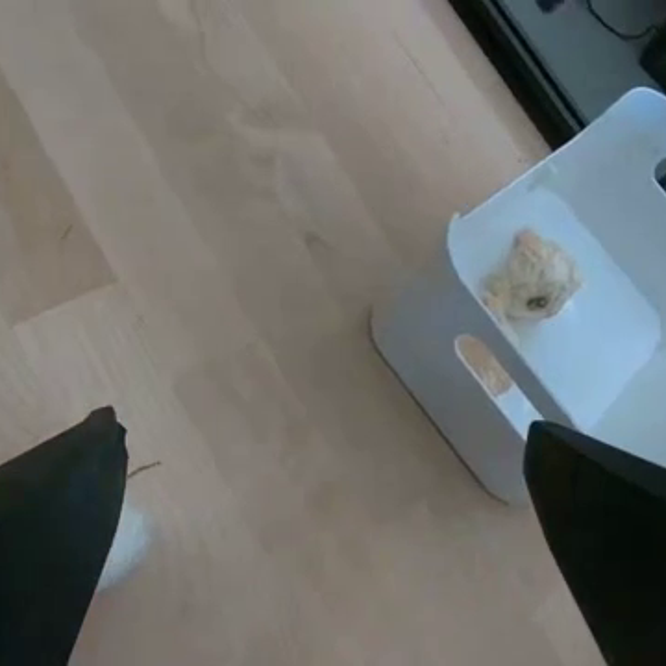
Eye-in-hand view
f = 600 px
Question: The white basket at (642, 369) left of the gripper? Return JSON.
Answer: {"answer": false}

